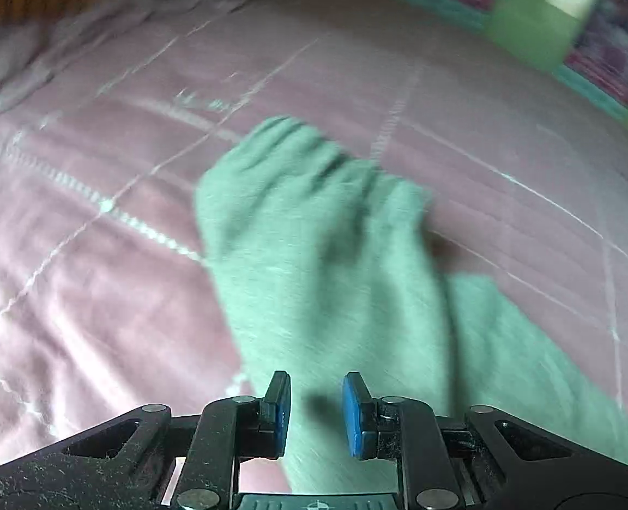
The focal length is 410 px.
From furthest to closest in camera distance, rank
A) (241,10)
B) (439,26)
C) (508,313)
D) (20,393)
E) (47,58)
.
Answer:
(439,26) → (241,10) → (47,58) → (508,313) → (20,393)

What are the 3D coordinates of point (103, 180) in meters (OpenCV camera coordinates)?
(-0.169, -0.062, 0.292)

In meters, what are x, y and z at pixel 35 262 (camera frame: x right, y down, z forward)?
(-0.190, 0.002, 0.231)

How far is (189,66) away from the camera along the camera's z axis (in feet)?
1.386

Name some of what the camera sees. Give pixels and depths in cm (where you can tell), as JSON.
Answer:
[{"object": "bed", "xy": [46, 289], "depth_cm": 22.1}, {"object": "pants", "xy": [319, 246]}]

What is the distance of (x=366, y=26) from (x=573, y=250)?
576 millimetres

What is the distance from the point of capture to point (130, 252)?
0.258 meters

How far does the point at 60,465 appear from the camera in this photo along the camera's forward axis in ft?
0.195

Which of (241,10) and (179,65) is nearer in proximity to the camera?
(179,65)

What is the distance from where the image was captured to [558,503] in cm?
5.0

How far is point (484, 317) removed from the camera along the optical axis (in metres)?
0.264

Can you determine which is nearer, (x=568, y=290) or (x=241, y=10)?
(x=568, y=290)

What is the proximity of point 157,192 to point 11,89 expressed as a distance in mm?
282

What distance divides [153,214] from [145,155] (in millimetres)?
71

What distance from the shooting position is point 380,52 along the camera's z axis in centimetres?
59.4

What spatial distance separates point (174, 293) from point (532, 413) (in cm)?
24.7

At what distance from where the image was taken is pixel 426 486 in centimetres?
6.3

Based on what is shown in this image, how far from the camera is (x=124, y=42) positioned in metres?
0.444
